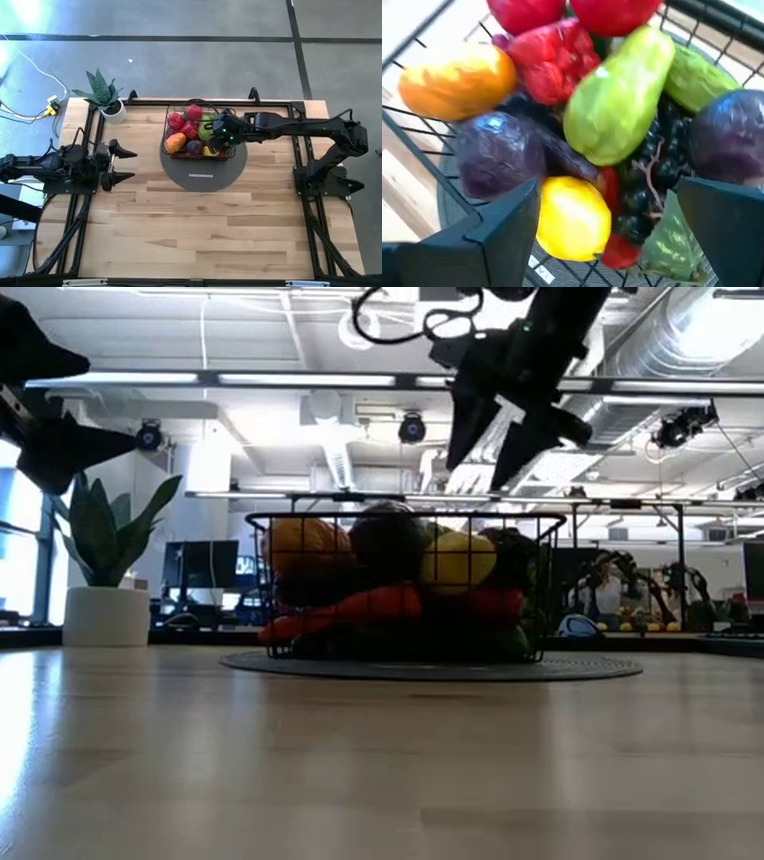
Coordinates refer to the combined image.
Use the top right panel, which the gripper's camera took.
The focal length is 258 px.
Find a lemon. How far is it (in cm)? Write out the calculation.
Pixel: (569, 219)
Endpoints: (570, 259), (579, 180)
Apparent size = √((579 − 570)² + (259 − 180)²) = 80 px
Actual size ≈ 5.4 cm
Depth = focal length × actual size ÷ apparent size = 258 × 5.4 ÷ 80 = 17.4 cm
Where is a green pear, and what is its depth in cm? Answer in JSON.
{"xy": [617, 100], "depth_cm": 15.9}
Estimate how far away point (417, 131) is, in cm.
29.6
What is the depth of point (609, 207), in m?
0.206
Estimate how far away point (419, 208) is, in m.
0.304
